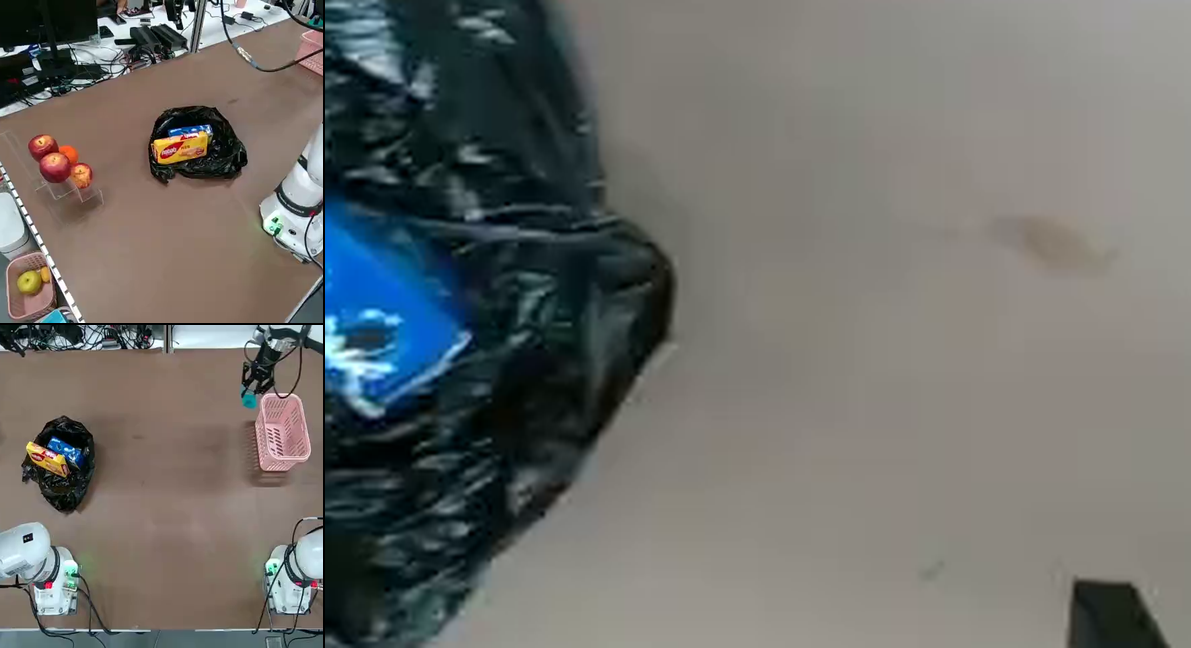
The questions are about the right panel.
Q: Between the bag seen at (x=443, y=164) and the surface at (x=923, y=100), which is further from where the shot was taken?
A: the surface at (x=923, y=100)
Q: Identify the one closer to the camera: the surface at (x=1026, y=555) or the surface at (x=650, y=430).
A: the surface at (x=650, y=430)
Q: Which of the surface at (x=520, y=489) and the surface at (x=942, y=399) is at the greater distance from the camera?
A: the surface at (x=942, y=399)
